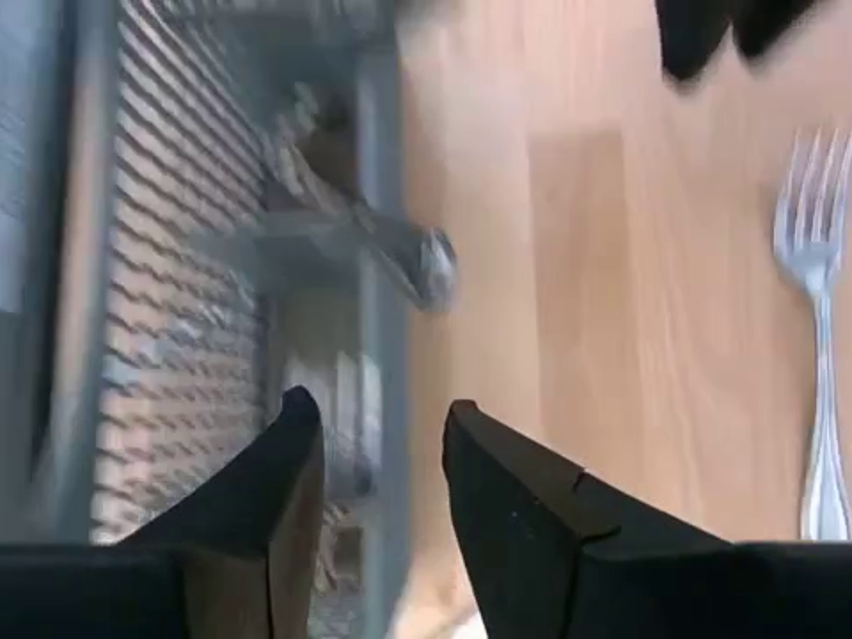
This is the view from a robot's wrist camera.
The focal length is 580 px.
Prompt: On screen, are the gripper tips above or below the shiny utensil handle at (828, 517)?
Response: above

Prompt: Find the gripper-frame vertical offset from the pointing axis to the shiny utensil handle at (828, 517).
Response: 11.0 cm down

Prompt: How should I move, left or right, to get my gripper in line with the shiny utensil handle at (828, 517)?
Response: right

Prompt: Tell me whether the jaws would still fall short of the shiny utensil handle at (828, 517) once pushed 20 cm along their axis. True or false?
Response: false

